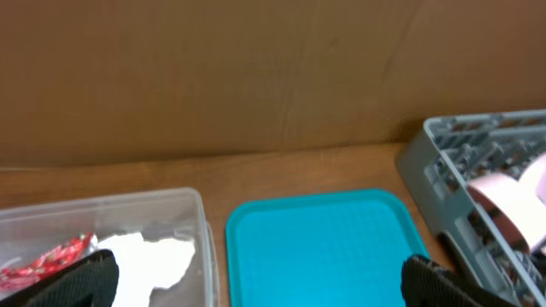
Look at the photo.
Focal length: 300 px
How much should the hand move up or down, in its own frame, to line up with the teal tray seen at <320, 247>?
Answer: 10 in down.
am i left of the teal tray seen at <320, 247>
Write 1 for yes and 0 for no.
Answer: 1
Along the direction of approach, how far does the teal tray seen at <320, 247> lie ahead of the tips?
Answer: About 11 in.
